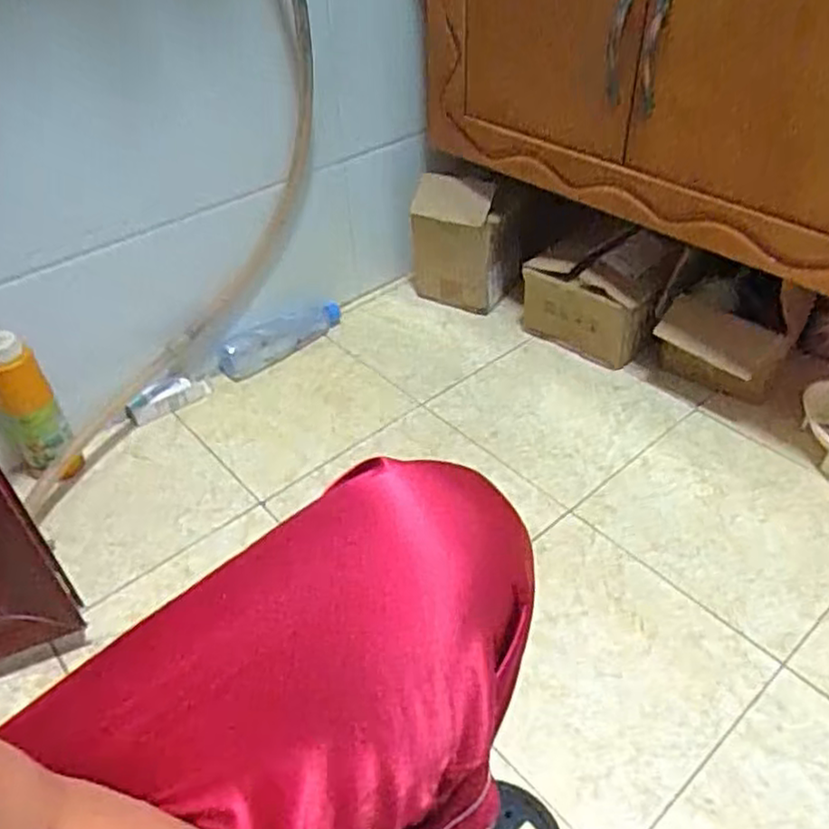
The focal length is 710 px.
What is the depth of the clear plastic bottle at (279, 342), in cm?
125.8
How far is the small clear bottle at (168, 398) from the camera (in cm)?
116.8
